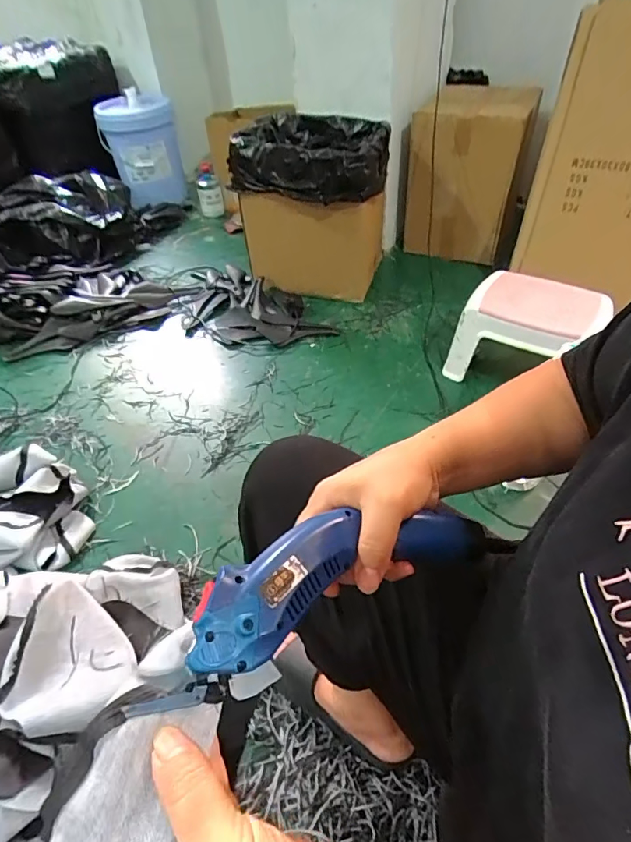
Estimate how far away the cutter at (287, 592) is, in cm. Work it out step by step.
Edge pixels: (123, 716), (487, 530)
True span across the view: about 25.2 cm
Span in pixels = sqrt((487 - 123)^2 + (716 - 530)^2) = 409 px
Focal length: about 460 px
Depth = focal length * true span / span in pixels = 460 * 25.2 / 409 = 28.3 cm
